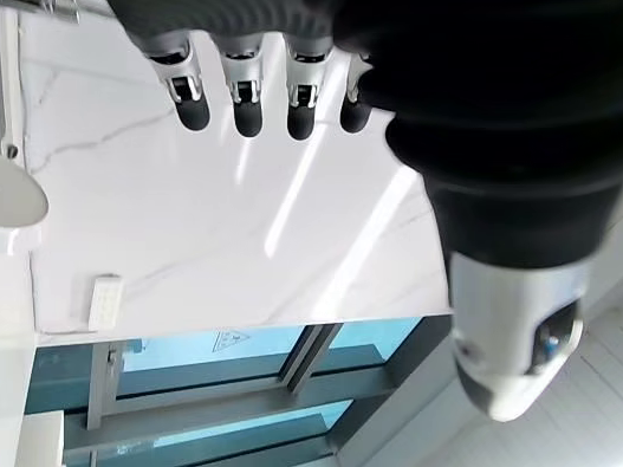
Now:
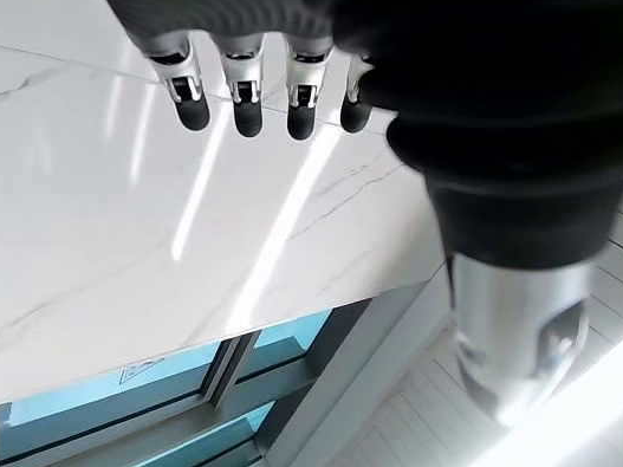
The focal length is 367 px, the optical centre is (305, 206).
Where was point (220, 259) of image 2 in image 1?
[302, 251]
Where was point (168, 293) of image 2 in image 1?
[258, 274]
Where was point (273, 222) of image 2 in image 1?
[352, 224]
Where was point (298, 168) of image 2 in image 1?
[378, 177]
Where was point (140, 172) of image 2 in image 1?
[244, 171]
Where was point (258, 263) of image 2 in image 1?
[336, 259]
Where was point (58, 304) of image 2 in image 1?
[177, 268]
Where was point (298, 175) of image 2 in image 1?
[377, 184]
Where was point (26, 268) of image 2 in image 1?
[159, 237]
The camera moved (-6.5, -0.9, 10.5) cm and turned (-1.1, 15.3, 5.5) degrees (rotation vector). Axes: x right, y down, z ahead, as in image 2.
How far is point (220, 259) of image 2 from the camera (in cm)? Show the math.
Same point in image 1: (302, 251)
Lens distortion: small
Without the rotation = (302, 251) rotated by (1.1, -15.3, -5.5) degrees = (206, 250)
Disparity in x = 206 - 220 = -14 px
Pixels from centre = 206 - 305 = -99 px
Depth = (focal length * move right - pixels from centre * move ahead) / disparity = (367 * (-6.5) - (-99) * 10.5) / (-14) = (-2385.5 - (-1039.5)) / (-14) = -1346 / (-14) = 96.1 cm
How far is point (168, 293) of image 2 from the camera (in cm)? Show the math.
Same point in image 1: (258, 274)
Lens distortion: small
Without the rotation = (258, 274) rotated by (1.1, -15.3, -5.5) degrees = (160, 281)
Disparity in y = 281 - 293 = -12 px
Pixels from centre = 281 - 206 = 75 px
Depth = (focal length * move down - pixels from centre * move ahead) / disparity = (367 * (-0.9) - 75 * 10.5) / (-12) = (-330.3 - 787.5) / (-12) = -1117.8 / (-12) = 93.1 cm
